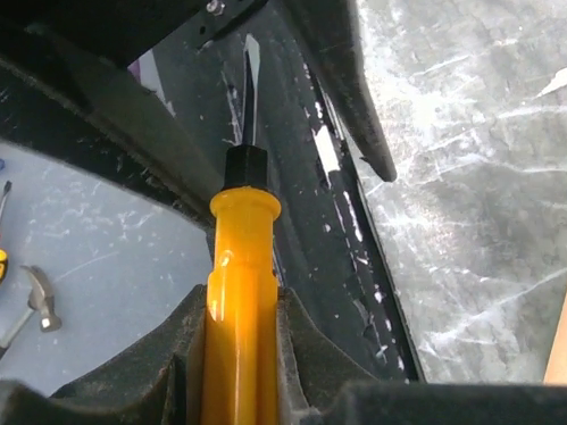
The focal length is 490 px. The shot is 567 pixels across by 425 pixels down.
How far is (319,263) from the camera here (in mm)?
306

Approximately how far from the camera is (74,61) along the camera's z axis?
11.4cm

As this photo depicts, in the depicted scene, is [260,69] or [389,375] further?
[260,69]

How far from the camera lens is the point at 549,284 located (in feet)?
0.765

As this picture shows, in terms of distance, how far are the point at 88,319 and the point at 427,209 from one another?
0.336 metres

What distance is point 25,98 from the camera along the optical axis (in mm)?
97

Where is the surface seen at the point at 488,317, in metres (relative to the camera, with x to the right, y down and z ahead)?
(0.102, 0.053, 0.248)

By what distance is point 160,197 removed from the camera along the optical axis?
5.16 inches

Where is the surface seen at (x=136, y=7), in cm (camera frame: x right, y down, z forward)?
(-4.0, -5.5, 13.3)

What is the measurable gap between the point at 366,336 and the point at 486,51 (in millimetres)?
165

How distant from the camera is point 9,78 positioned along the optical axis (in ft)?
0.301

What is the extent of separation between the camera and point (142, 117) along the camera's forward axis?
0.437 ft

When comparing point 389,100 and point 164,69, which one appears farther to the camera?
point 164,69

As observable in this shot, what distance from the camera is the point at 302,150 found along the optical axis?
0.318 meters

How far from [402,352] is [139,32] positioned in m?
0.213

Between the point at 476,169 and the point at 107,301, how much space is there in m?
0.331

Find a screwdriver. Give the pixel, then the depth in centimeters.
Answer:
(239, 361), 10.8 centimeters

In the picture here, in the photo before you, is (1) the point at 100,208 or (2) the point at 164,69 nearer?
(2) the point at 164,69
